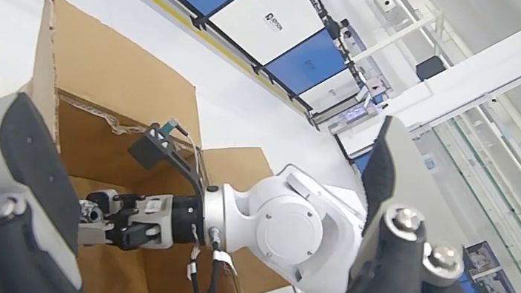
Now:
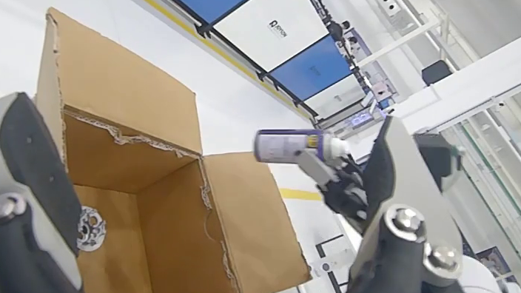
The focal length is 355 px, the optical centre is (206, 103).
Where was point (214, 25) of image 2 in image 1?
[210, 17]
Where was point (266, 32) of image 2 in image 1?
[262, 25]
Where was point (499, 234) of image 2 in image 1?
[489, 229]
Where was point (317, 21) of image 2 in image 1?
[312, 15]
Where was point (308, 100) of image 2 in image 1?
[302, 94]
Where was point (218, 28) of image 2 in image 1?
[214, 20]
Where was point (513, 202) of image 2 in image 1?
[503, 197]
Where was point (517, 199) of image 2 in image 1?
[508, 194]
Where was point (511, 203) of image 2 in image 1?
[502, 199]
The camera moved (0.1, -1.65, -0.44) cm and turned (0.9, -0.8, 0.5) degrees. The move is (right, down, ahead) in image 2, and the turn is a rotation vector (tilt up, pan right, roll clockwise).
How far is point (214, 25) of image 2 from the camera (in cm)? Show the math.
Match in image 1: (210, 17)
Lens distortion: small
With the camera's turn undone = (210, 17) rotated by (-0.9, 0.8, -0.5) degrees = (214, 23)
Shift in y = 23 - 25 = -2 px, too small to triangulate
Estimated depth ≈ 332.5 cm
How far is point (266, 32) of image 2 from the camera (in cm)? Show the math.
Match in image 1: (262, 25)
Lens distortion: small
With the camera's turn undone = (262, 25) rotated by (-0.9, 0.8, -0.5) degrees = (266, 30)
Shift in y = 30 - 32 = -2 px, too small to triangulate
Estimated depth ≈ 362.1 cm
